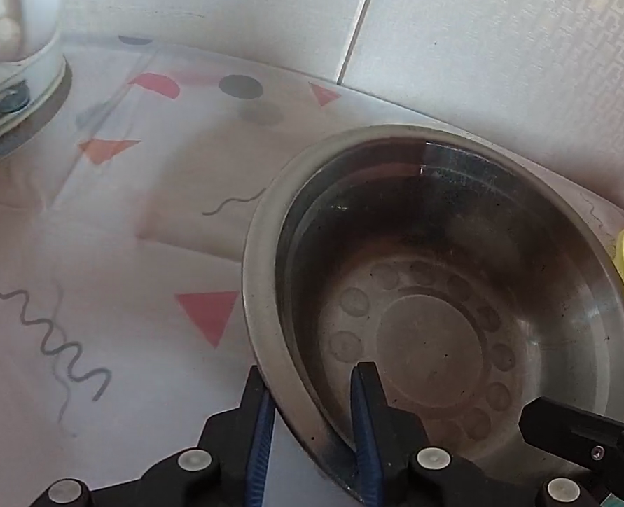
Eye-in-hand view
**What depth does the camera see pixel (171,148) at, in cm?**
22.4 cm

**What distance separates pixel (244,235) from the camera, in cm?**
20.3 cm

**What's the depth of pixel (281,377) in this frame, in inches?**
4.4 in

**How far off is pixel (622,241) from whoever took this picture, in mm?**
227 mm

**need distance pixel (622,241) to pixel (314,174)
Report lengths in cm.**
21.4 cm

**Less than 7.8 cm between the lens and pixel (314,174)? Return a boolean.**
False

